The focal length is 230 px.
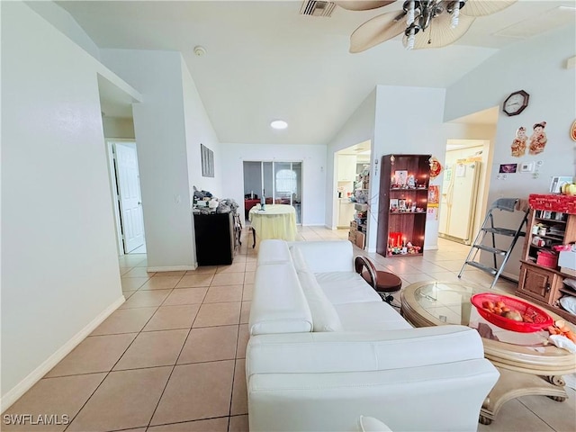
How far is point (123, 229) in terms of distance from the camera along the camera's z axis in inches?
166

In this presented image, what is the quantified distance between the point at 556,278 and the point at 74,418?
4081 mm

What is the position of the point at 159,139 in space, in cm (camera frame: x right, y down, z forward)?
(-176, -105, 317)

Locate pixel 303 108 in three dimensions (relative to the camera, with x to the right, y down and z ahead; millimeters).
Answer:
(323, -2206, 4723)

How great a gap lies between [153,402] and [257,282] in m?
1.02

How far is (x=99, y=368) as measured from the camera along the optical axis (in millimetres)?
1676

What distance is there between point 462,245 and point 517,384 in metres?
4.16

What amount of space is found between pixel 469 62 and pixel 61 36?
4865mm

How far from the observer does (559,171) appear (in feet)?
8.52

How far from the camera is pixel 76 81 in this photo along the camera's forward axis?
1987 mm

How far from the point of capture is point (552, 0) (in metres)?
2.23

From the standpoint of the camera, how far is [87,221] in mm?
2072

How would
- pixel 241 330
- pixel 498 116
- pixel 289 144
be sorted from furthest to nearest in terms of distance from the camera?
pixel 289 144, pixel 498 116, pixel 241 330

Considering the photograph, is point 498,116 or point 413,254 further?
point 413,254

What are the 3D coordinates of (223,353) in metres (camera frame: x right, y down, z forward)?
(-0.51, 1.08, 1.81)

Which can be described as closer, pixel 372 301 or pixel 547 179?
pixel 372 301

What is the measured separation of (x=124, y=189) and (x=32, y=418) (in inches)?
141

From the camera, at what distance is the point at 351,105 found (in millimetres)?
4547

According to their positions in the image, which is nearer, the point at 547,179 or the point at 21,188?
the point at 21,188

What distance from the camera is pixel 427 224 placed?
14.6 feet

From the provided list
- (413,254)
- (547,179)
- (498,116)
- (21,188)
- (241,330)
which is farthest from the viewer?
(413,254)

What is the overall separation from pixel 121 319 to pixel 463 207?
6.06 metres

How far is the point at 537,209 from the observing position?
2445 mm
